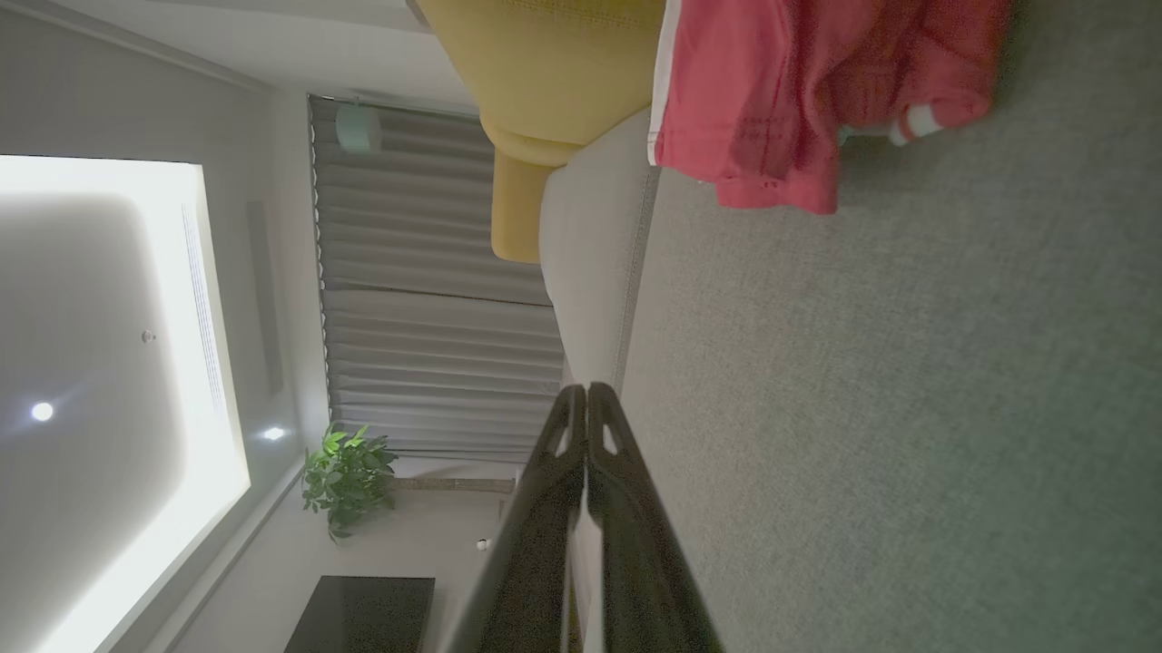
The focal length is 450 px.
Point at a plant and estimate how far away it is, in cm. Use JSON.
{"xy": [349, 472], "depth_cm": 351.5}
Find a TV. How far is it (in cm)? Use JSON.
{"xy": [365, 615], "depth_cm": 271.4}
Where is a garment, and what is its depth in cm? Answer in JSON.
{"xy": [781, 71], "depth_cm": 12.5}
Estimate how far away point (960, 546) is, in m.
0.119
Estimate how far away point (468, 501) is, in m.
3.860
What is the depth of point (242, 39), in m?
1.851
